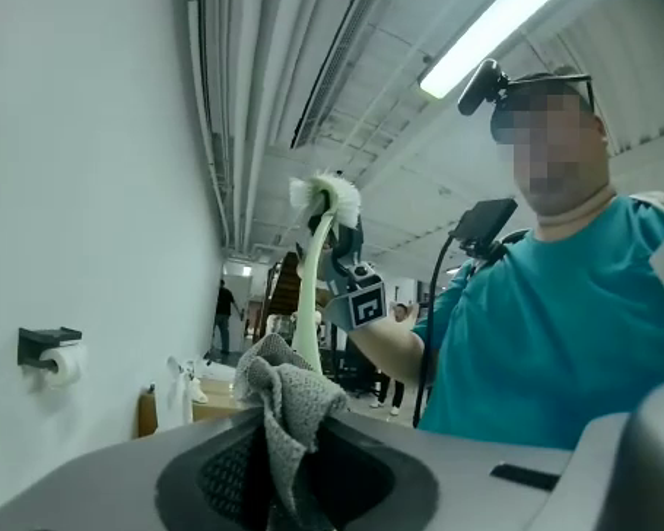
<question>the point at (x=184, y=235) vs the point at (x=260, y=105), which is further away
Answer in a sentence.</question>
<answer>I think the point at (x=184, y=235).</answer>
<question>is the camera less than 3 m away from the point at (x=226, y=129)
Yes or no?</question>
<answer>yes</answer>
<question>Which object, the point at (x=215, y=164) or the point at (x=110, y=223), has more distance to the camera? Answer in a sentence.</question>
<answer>It's the point at (x=215, y=164).</answer>
